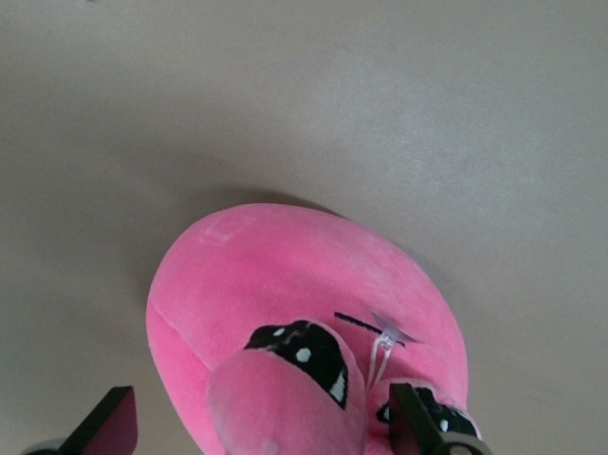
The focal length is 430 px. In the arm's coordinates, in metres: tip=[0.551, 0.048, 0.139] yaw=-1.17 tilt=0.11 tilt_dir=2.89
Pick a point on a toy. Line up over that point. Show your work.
Toy: at (285, 381)
Going straight down, the gripper lands at: (263, 392)
Gap right in the picture ≈ 0.009 m
Gap up in the picture ≈ 0.014 m
Picture right, in the arm's axes = (cos(yaw), sin(yaw)) = (cos(-1.17), sin(-1.17)) = (0.390, -0.921)
Picture up, in the arm's axes = (-sin(yaw), cos(yaw)) = (0.921, 0.390)
Move = gap right × picture right + gap up × picture up = 0.009 × (0.390, -0.921) + 0.014 × (0.921, 0.390) = (0.016, -0.003) m
Goal = tip + move = (0.551, 0.048) + (0.016, -0.003) = (0.567, 0.045) m
Distance to move = √(0.016² + (-0.003)²) = 0.016 m
Lined up before moving (within 0.02 m)? 0.016 < 0.02, so yes
